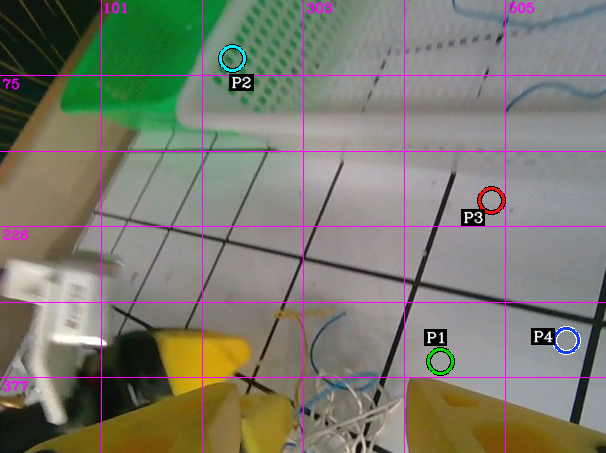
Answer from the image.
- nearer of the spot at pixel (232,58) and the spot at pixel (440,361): the spot at pixel (440,361)
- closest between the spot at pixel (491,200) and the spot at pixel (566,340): the spot at pixel (566,340)
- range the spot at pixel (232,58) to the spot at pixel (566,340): 31.4 cm
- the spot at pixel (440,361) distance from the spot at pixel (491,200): 10.4 cm
